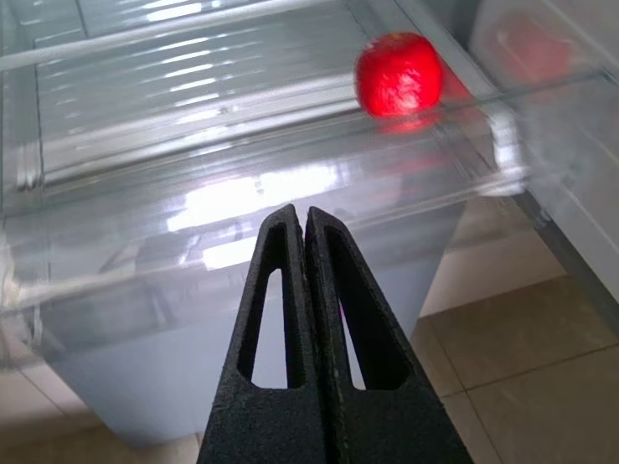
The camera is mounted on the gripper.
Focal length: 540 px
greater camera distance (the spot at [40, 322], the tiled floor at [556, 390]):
the tiled floor at [556, 390]
